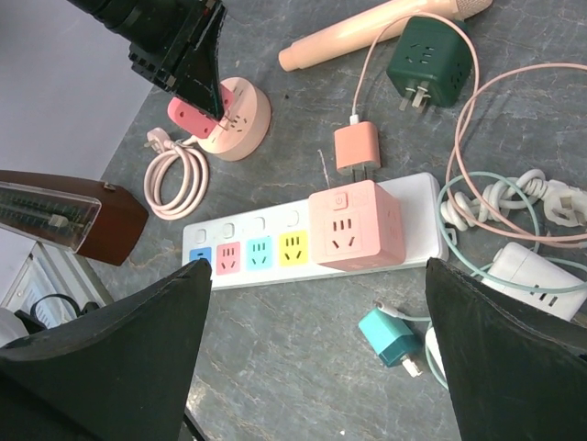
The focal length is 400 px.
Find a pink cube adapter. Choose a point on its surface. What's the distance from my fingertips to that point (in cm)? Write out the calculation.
Where the fingertips would meet: at (317, 267), depth ~ 14.9 cm
Pink cube adapter: at (356, 223), depth ~ 30.2 cm
Ahead = object depth - fingertip depth = 30.2 - 14.9 = 15.3 cm
Right of the fingertips ~ 2.8 cm
Down from the fingertips ~ -1.6 cm
Distance = sqrt(ahead**2 + right**2 + down**2) = sqrt(15.3**2 + 2.8**2 + (-1.6)**2) = 15.6 cm
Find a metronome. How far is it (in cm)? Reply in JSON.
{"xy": [44, 213], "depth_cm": 47.9}
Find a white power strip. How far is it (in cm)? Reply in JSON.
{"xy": [237, 249], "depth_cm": 43.1}
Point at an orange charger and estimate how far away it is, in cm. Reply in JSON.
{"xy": [356, 147], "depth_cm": 38.9}
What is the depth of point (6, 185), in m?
0.446
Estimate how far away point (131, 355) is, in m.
0.088
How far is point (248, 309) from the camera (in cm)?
44.5
